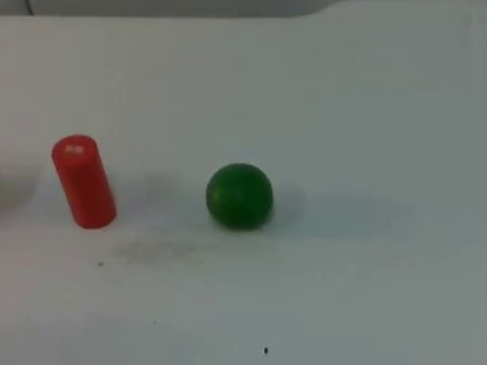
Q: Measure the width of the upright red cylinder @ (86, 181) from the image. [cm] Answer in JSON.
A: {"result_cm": 2.8}
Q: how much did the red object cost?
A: can't tell from the photo
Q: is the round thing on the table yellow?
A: no, the round thing is green.
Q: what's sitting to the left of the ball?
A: a red cylinder
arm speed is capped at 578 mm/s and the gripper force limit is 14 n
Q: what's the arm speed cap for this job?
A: 578 mm/s
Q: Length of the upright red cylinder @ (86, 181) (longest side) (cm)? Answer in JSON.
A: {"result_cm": 6.6}
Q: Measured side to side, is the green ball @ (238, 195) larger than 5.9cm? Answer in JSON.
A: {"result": false}
